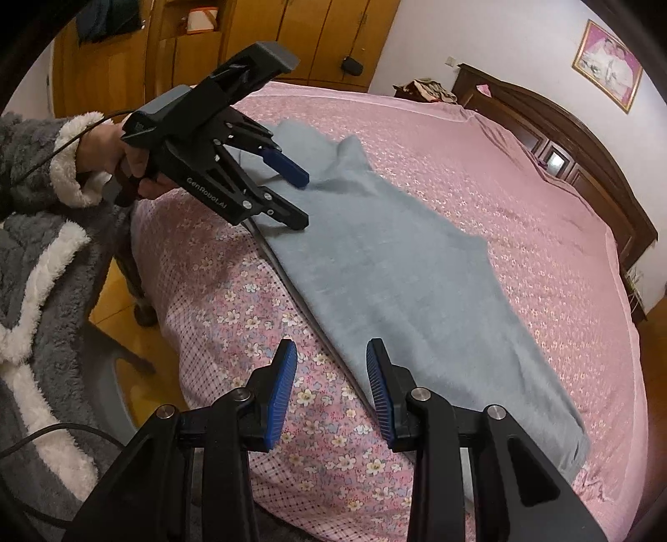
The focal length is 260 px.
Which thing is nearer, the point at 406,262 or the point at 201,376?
the point at 201,376

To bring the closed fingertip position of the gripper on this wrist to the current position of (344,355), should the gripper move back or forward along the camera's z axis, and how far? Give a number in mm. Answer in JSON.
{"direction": "forward", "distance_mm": 28}

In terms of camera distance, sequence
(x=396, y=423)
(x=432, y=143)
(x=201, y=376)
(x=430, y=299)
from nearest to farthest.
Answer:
1. (x=396, y=423)
2. (x=201, y=376)
3. (x=430, y=299)
4. (x=432, y=143)

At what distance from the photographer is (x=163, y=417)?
0.057 meters

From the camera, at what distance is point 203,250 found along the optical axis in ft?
0.635

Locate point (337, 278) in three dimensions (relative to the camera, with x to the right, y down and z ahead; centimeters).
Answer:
(0.3, -0.1, 19.9)

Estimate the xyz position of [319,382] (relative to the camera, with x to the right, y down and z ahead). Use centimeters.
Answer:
(-0.9, 6.2, 14.8)

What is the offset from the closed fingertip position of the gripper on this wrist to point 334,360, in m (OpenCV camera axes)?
(-0.001, 0.015, 0.030)

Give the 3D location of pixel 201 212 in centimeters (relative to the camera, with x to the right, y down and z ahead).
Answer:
(-12.7, -6.5, 21.6)

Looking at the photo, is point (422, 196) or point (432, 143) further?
point (432, 143)

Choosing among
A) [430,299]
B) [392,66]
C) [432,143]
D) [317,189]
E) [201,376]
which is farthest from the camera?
[392,66]

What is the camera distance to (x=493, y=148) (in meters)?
0.899

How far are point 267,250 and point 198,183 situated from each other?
3.08 inches

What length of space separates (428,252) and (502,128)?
162.7cm

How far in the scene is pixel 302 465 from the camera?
118 mm

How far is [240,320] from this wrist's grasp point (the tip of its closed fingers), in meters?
0.073

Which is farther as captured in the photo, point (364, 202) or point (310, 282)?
point (364, 202)

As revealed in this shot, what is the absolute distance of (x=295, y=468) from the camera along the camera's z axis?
0.116m

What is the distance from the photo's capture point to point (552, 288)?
28.5 centimetres

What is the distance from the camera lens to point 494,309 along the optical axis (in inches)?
8.47

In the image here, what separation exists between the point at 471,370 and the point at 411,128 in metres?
0.654

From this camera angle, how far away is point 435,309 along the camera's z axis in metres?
0.199

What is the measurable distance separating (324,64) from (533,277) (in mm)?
2079

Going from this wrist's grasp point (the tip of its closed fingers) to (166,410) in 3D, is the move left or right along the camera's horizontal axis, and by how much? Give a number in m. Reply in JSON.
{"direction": "left", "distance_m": 0.054}

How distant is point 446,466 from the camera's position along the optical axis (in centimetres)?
4.2

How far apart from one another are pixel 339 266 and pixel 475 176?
18.24 inches
